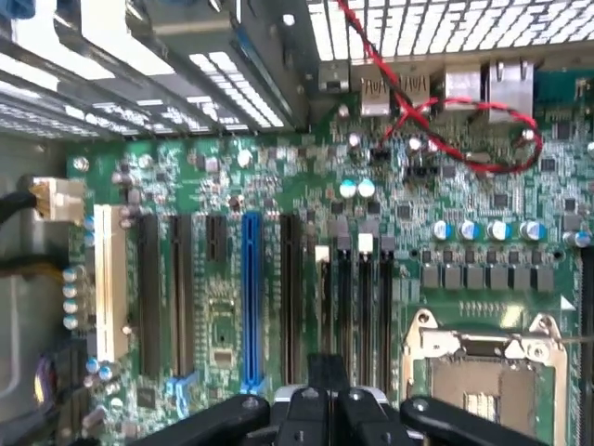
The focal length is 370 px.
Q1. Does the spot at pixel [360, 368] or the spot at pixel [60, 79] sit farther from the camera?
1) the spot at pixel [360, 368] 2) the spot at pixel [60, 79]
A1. 1) the spot at pixel [360, 368]

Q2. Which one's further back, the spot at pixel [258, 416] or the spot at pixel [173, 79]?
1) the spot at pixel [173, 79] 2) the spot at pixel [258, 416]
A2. 1) the spot at pixel [173, 79]

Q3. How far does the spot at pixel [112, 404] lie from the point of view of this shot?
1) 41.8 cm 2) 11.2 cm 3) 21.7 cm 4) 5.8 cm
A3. 3) 21.7 cm

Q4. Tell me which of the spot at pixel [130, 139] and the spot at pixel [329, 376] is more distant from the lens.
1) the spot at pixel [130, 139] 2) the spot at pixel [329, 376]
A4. 1) the spot at pixel [130, 139]

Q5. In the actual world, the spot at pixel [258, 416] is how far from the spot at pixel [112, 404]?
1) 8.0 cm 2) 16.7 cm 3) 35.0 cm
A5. 2) 16.7 cm

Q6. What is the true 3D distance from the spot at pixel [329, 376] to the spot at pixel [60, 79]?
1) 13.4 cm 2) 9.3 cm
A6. 1) 13.4 cm

